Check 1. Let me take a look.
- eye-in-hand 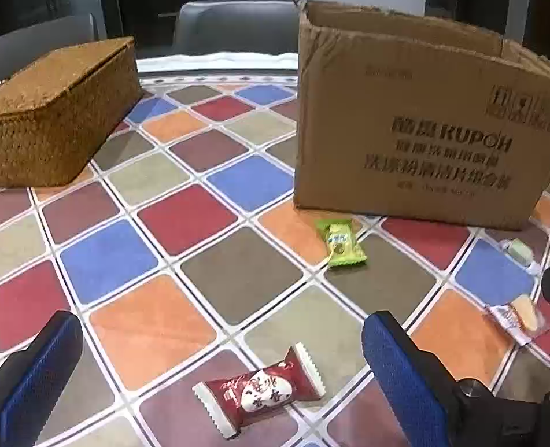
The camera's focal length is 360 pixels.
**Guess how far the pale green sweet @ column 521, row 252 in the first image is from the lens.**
Approximately 257 mm.

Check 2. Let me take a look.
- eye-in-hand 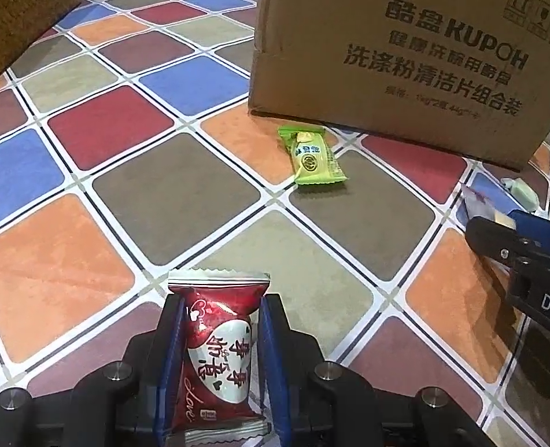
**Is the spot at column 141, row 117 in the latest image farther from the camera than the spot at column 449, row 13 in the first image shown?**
No.

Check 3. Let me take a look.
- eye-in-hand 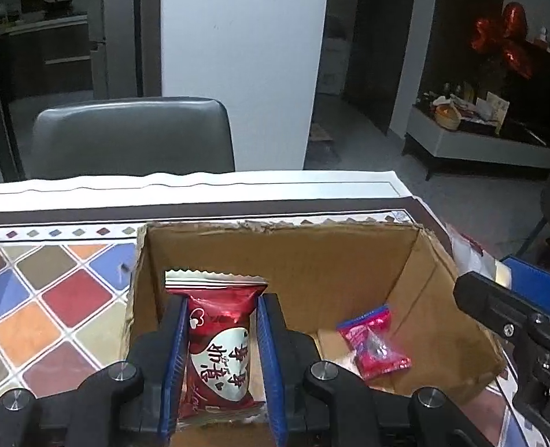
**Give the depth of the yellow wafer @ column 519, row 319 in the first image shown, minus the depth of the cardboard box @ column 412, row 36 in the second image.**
38 mm.

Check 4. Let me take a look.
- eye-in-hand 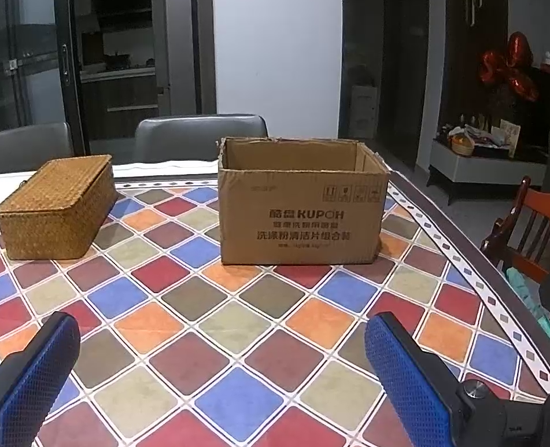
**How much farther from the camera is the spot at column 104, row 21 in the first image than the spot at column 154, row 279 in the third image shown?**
1030 mm.

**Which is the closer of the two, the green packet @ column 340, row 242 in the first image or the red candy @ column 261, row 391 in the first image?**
The red candy.

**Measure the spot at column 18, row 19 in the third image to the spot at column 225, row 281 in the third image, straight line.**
Approximately 3845 mm.

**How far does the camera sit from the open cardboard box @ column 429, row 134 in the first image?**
Approximately 234 mm.

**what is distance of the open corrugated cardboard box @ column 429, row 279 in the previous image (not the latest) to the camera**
Approximately 277 mm.

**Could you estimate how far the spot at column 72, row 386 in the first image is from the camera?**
Approximately 174 mm.

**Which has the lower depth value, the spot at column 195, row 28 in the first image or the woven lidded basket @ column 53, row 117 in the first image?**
The woven lidded basket @ column 53, row 117 in the first image.

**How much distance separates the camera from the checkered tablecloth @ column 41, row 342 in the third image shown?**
Approximately 296 mm.

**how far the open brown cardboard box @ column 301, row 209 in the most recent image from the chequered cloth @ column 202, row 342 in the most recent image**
Approximately 213 mm.

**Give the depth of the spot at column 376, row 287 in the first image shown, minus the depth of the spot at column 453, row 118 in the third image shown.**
-1724 mm.

